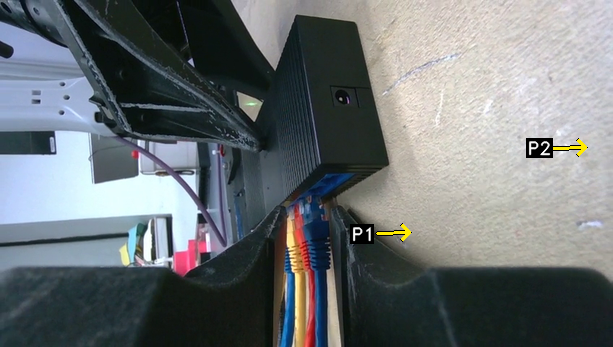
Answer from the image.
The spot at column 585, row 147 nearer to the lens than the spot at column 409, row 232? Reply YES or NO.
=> YES
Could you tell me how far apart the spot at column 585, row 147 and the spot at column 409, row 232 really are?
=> My estimate is 5.8 cm.
